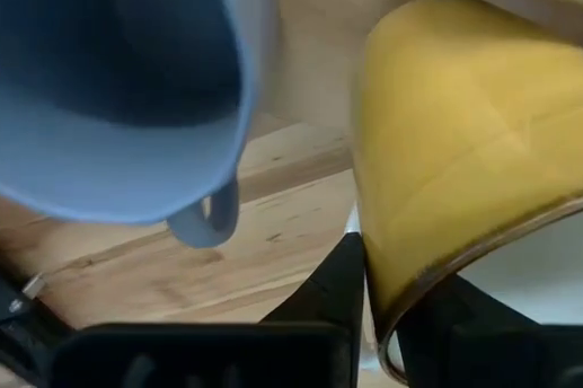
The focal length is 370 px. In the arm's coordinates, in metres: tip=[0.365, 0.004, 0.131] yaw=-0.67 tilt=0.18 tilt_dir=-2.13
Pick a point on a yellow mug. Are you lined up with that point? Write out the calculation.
Yellow mug: at (492, 161)
Where the gripper would land: (358, 106)
Offset right in the picture ≈ 0.016 m
Offset up in the picture ≈ 0.042 m (measured parallel to the ground, though from here the point appears below the landing spot)
Picture right, in the arm's axes = (cos(yaw), sin(yaw)) = (cos(-0.67), sin(-0.67)) = (0.784, -0.621)
Picture up, in the arm's axes = (-sin(yaw), cos(yaw)) = (0.621, 0.784)
Move = offset right × picture right + offset up × picture up = 0.016 × (0.784, -0.621) + 0.042 × (0.621, 0.784) = (0.039, 0.023) m
Target = tip + move = (0.365, 0.004) + (0.039, 0.023) = (0.404, 0.027) m
Distance to move = √(0.039² + 0.023²) = 0.045 m
Lined up (within 0.02 m)? 0.045 ≥ 0.02, so no
